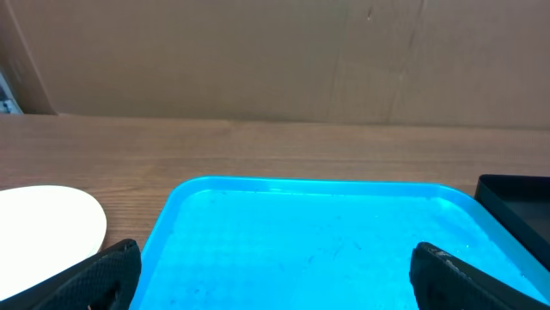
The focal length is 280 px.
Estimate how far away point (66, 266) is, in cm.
26.7
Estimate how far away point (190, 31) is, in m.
0.532
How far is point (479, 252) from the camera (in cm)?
31.2
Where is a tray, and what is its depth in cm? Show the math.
Pixel: (264, 244)
Opposite edges: (147, 243), (518, 243)
Apparent size = 518 − 147 = 371 px
Physical size ≈ 40.5 cm
Depth = focal length × physical size / apparent size = 280 × 40.5 / 371 = 30.6 cm
